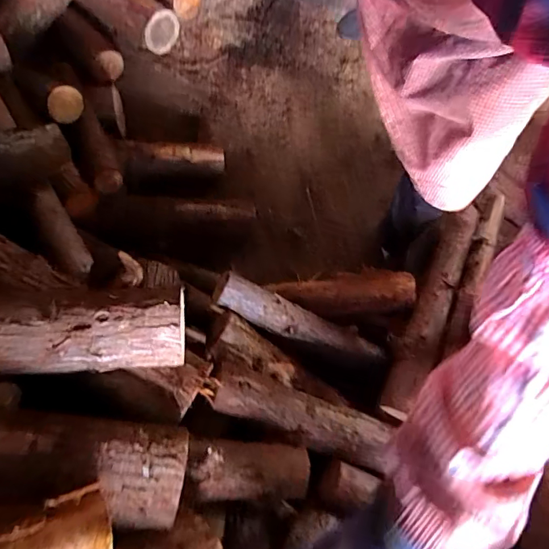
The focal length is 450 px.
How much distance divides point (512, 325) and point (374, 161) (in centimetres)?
113.1

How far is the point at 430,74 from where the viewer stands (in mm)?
630

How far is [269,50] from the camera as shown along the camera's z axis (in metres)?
1.583

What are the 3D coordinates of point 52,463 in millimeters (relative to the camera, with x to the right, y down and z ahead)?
(-241, 205, 486)

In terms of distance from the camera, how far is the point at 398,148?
0.785 meters

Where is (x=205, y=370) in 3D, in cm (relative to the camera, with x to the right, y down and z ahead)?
(-9.9, 13.7, 64.0)

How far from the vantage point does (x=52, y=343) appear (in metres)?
0.509

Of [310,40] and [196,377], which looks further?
[310,40]

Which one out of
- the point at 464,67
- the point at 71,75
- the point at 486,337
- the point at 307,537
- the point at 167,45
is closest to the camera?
the point at 486,337

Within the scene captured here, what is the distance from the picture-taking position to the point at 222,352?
72.9 centimetres

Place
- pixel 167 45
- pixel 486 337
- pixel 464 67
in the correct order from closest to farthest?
pixel 486 337, pixel 464 67, pixel 167 45

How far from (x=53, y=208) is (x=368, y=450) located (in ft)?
2.589

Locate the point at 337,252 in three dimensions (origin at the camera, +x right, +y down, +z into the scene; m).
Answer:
(0.171, -0.061, 1.220)

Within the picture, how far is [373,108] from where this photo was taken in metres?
1.445

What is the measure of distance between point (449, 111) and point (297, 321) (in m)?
0.429

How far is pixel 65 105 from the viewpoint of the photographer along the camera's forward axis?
3.365 ft

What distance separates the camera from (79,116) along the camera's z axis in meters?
1.061

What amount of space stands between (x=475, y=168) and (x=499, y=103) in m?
0.149

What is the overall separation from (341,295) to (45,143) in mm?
658

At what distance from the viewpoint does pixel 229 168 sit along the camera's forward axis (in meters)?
1.330

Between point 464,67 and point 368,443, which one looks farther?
point 368,443

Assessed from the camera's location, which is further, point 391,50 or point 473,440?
point 391,50

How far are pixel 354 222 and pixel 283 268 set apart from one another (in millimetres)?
243
